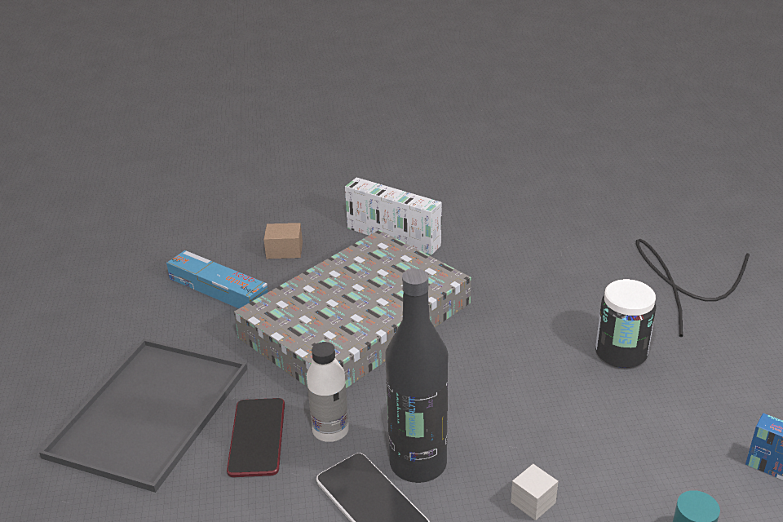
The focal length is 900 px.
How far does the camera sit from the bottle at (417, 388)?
1.08 m
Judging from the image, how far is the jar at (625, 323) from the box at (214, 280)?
0.66 m
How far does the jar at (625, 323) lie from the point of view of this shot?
1.29 m
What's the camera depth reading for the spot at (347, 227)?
1.67 m
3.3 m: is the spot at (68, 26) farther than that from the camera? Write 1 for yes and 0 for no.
0
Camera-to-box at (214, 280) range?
1.49 m
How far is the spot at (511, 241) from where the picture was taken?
1.63 m
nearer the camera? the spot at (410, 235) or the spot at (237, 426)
the spot at (237, 426)
